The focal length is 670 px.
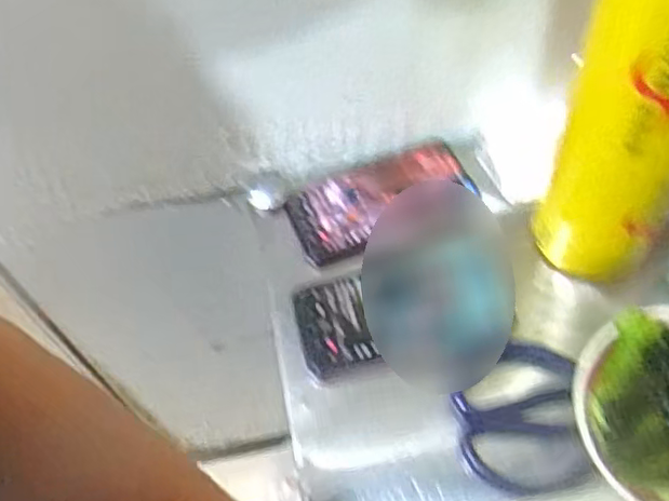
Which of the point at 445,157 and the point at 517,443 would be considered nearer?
the point at 517,443

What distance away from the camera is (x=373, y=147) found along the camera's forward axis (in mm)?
612

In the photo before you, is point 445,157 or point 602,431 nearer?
point 602,431

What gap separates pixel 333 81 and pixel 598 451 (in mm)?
341

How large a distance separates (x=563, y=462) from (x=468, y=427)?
0.067 metres

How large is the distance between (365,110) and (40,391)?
1.211 ft

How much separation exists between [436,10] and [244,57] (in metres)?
0.155

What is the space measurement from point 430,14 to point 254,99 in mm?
162

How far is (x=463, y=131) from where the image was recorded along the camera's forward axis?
1.968 feet

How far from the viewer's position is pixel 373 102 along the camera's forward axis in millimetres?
570

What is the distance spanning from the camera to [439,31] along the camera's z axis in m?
0.517

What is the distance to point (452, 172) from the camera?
1.976 feet

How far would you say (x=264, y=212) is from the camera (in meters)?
0.603

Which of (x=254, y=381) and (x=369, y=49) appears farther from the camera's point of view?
(x=254, y=381)

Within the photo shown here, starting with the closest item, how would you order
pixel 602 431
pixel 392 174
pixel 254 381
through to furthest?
pixel 602 431, pixel 392 174, pixel 254 381

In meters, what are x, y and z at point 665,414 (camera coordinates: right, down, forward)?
(0.198, 0.098, 0.401)

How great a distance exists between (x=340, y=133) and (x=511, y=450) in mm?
299

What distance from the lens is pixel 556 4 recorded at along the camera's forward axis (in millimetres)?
500

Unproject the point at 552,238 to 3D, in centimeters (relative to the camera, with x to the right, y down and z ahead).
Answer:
(17.7, -1.0, 54.3)

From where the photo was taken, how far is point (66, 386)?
12.21 inches

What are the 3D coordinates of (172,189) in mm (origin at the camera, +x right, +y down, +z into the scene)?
(-150, -57, 621)

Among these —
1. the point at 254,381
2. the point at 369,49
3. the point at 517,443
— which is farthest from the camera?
the point at 254,381

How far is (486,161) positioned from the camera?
0.596 metres
